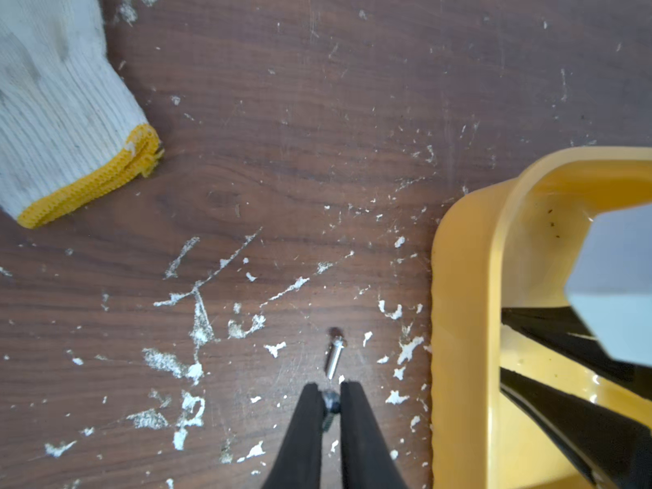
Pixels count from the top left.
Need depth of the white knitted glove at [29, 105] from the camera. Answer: approx. 12 cm
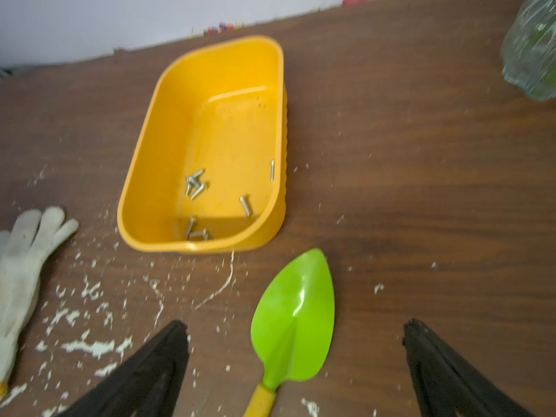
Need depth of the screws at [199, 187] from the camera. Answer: approx. 30 cm
